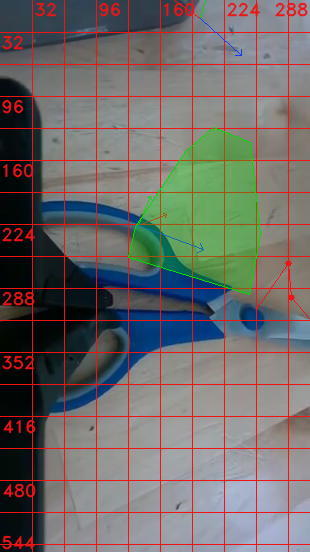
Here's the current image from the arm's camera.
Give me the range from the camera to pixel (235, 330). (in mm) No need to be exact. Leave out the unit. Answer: 129
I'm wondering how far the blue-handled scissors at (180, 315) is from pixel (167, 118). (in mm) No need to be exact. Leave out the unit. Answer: 91
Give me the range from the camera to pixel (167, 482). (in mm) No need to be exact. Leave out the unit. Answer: 119
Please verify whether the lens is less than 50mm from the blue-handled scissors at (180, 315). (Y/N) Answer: N
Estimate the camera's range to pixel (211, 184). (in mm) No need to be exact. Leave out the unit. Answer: 136
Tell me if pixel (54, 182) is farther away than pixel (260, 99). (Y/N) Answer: N
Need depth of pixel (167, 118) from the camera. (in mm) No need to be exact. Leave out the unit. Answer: 130
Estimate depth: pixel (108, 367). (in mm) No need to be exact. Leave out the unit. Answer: 110
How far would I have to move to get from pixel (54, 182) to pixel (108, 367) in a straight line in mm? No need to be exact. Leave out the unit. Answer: 78
